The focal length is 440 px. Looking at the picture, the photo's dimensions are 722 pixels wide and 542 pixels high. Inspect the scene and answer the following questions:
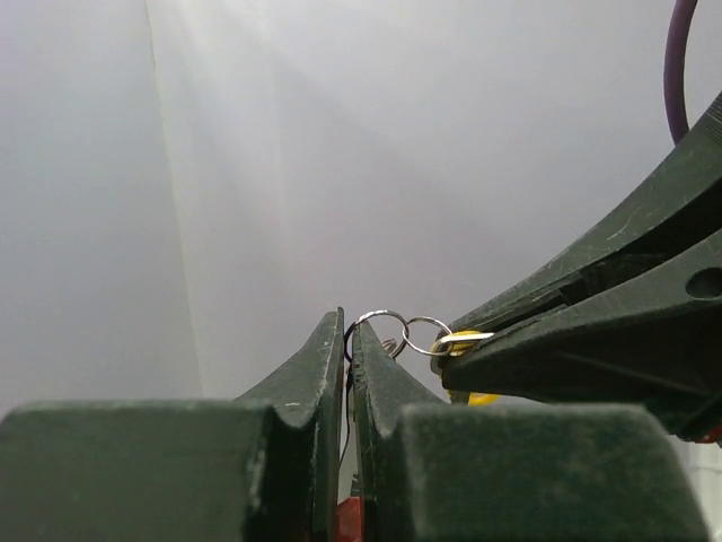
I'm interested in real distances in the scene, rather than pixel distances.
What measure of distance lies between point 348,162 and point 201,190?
0.292 meters

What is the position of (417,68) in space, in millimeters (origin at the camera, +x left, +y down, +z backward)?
(-91, -286, -611)

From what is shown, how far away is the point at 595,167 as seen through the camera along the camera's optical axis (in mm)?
564

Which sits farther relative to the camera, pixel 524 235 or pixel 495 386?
pixel 524 235

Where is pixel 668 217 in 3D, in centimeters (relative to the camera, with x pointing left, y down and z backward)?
(-9.2, -1.6, -12.7)

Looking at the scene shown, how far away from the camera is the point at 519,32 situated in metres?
0.559

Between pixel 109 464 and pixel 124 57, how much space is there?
2.839ft

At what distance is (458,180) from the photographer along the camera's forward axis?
628mm

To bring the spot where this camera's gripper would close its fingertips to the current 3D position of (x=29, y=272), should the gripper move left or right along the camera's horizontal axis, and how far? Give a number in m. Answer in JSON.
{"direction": "left", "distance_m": 0.446}

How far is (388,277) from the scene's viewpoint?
0.703 m

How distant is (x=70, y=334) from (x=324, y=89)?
1.744 ft

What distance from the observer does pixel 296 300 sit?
78.0cm

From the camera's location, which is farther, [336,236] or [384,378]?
[336,236]

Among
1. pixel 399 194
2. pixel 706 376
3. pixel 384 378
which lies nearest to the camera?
pixel 384 378

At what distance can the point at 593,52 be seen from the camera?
538mm

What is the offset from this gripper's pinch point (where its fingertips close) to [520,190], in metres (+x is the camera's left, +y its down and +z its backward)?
(-0.231, -0.133, -0.453)

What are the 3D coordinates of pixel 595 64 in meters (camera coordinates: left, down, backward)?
(-0.299, -0.258, -0.540)

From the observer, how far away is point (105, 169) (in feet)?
2.301

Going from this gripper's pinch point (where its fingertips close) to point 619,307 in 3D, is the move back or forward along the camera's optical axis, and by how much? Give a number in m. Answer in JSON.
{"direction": "back", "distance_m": 0.025}

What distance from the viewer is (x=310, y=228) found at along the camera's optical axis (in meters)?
0.733

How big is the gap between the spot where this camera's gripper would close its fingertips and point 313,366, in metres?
0.051

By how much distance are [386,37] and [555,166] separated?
0.961ft

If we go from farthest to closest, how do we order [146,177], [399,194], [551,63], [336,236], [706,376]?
[146,177] → [336,236] → [399,194] → [551,63] → [706,376]

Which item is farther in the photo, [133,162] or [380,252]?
[133,162]

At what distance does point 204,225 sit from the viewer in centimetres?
81.6

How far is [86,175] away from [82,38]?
20.5cm

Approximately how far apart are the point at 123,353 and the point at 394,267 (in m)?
0.479
